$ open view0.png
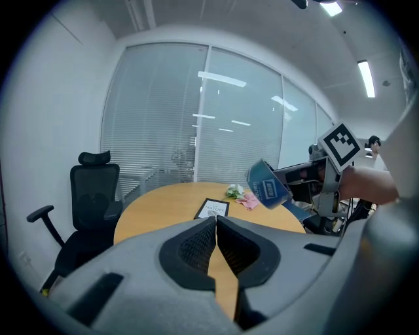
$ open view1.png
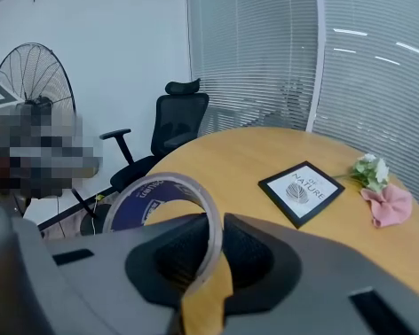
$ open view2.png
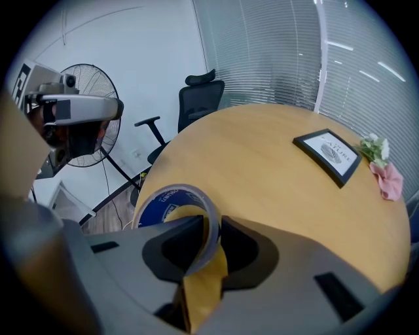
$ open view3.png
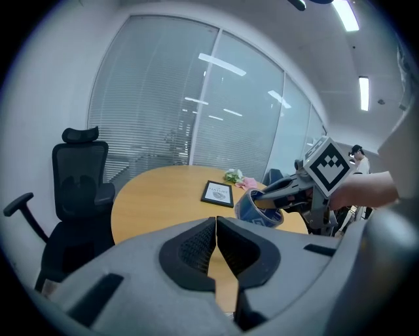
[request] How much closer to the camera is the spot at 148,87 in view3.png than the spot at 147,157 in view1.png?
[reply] 47.7 cm
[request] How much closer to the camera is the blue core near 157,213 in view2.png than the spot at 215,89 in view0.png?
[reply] 73.0 cm
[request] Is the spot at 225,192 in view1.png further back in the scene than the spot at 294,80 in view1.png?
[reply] no
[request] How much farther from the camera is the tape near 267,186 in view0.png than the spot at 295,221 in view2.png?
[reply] 4.6 cm
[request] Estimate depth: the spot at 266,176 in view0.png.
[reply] about 14.3 cm
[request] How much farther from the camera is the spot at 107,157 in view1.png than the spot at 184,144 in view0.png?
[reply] 19.4 cm
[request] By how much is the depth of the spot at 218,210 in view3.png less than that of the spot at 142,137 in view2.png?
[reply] 61.0 cm
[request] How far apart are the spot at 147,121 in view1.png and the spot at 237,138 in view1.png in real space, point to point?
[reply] about 101.4 cm
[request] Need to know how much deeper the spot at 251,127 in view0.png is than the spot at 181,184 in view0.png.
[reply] about 13.7 cm
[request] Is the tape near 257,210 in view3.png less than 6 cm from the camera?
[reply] no
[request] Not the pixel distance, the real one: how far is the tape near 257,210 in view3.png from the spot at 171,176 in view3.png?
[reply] about 57.5 cm
